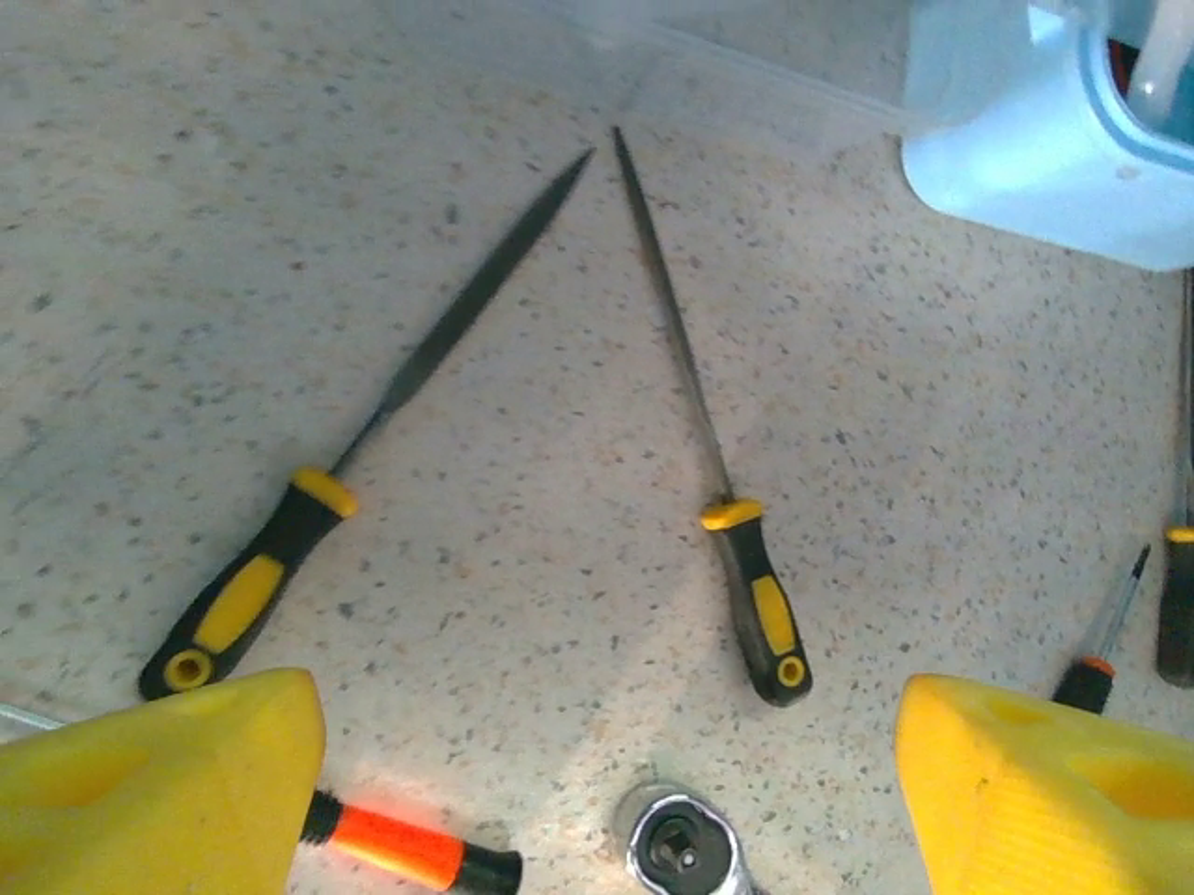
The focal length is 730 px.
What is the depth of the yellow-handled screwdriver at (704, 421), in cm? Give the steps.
Actual size ≈ 16.9 cm
Endpoints: (620, 131), (787, 704)
Size in pixels = √((787 − 620)² + (704 − 131)²) = 597 px
Distance = focal length × actual size / size in pixels = 730 × 16.9 / 597 = 20.7 cm
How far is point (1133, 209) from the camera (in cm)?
21.7
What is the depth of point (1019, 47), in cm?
17.0
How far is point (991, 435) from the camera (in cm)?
25.4
